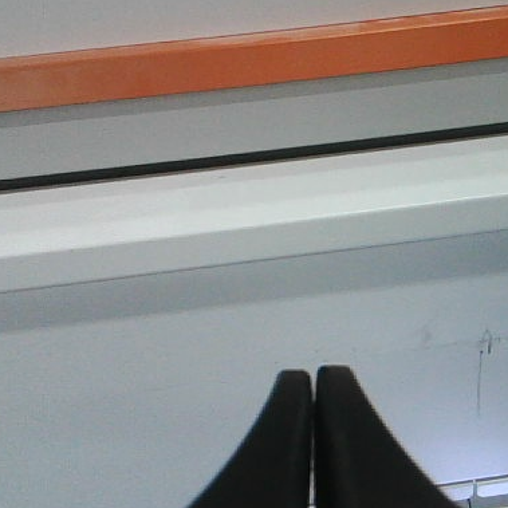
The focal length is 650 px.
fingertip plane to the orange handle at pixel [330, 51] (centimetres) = 22.8
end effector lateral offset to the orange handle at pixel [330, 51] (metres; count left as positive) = -0.012
